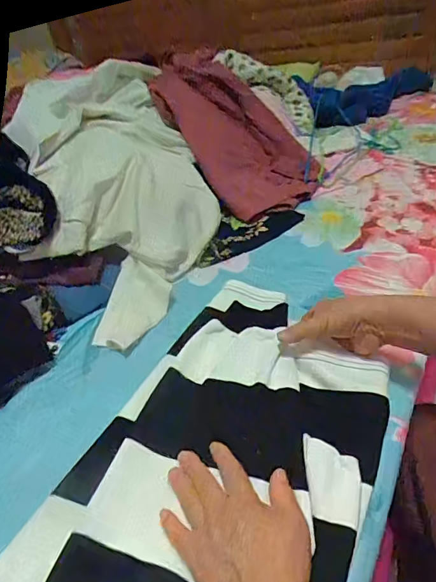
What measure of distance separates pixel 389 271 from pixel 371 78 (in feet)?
3.50

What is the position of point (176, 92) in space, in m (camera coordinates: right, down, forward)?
(-0.090, -0.431, 0.921)

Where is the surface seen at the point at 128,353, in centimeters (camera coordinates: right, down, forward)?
(-11.7, 8.2, 55.5)

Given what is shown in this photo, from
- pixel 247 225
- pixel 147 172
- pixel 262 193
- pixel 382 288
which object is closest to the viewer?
pixel 382 288

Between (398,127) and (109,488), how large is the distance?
1.01 meters

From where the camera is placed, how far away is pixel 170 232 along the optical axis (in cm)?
68.0

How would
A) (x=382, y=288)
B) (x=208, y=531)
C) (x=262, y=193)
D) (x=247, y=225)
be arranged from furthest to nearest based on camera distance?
(x=262, y=193) → (x=247, y=225) → (x=382, y=288) → (x=208, y=531)

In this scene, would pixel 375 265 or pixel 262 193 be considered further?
pixel 262 193

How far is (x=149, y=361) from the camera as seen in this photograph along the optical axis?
53.6 centimetres

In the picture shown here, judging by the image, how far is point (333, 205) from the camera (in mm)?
790

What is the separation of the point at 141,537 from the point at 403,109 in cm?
112.6

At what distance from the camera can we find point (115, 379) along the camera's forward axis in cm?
53.2

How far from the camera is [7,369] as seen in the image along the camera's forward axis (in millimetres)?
544

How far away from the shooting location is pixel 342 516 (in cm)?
37.3

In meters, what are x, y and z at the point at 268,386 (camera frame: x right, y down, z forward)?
(0.055, 0.103, 0.458)

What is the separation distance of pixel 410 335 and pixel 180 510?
0.28 meters

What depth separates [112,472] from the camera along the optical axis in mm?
415

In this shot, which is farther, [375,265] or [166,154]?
[166,154]

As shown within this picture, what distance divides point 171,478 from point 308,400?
0.526 feet

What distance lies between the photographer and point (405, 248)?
66.7cm

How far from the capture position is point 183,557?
35.2 cm

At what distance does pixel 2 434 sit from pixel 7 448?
0.02 metres

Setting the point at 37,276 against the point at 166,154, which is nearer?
the point at 37,276
